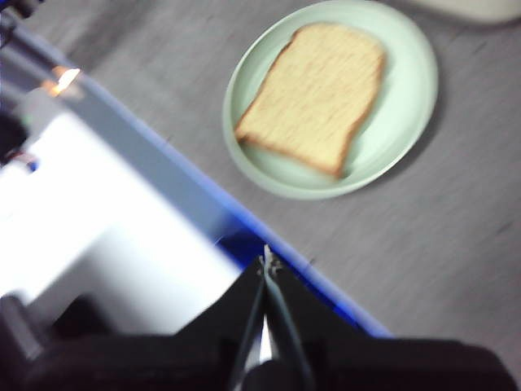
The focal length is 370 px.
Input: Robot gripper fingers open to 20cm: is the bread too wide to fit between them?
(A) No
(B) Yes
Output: A
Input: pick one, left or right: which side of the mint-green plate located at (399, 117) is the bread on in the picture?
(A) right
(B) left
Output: B
